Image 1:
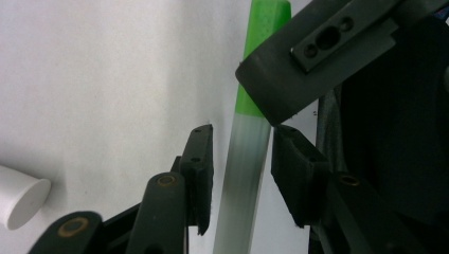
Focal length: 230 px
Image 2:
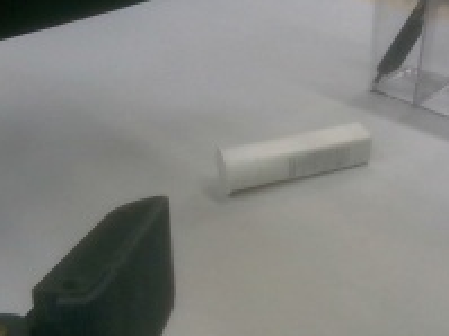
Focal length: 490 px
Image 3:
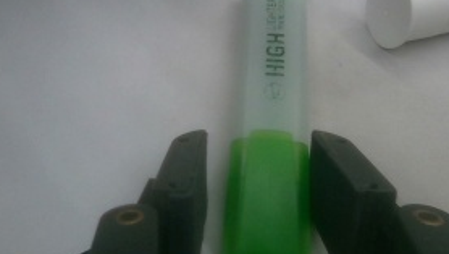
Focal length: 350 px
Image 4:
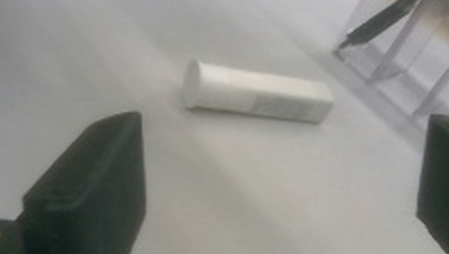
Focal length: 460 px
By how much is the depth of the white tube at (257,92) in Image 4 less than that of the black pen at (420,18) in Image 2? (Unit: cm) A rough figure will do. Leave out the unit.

5

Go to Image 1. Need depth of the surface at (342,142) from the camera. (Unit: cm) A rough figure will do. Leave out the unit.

23

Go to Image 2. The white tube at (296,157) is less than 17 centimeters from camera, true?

No

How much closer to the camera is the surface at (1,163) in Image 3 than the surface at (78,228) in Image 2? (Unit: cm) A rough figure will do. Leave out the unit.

15

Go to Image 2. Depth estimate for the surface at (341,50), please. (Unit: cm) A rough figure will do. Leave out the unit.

43

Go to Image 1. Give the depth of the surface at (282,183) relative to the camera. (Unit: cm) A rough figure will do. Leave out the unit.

9

